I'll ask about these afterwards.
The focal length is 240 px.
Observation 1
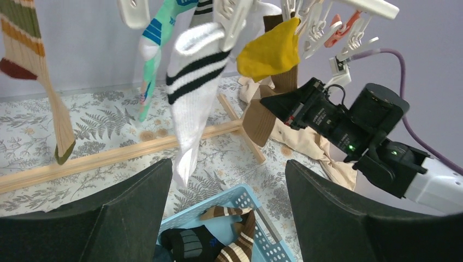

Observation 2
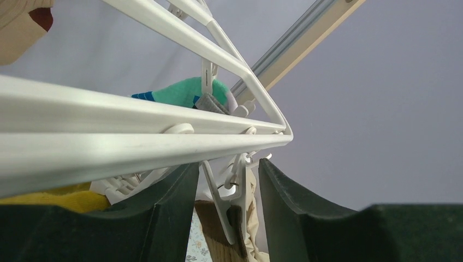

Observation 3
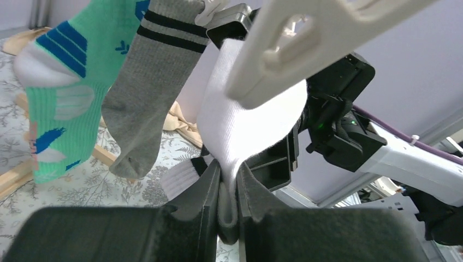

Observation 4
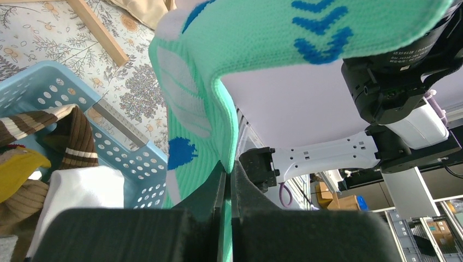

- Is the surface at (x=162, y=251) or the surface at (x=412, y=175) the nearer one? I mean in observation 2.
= surface at (x=162, y=251)
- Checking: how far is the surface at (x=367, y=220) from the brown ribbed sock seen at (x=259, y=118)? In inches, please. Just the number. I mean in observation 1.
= 17.5
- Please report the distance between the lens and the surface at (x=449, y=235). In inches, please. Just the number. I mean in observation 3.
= 14.1
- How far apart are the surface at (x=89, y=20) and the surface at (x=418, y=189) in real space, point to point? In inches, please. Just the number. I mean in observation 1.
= 27.5
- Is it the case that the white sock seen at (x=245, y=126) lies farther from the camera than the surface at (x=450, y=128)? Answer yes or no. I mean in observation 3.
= no
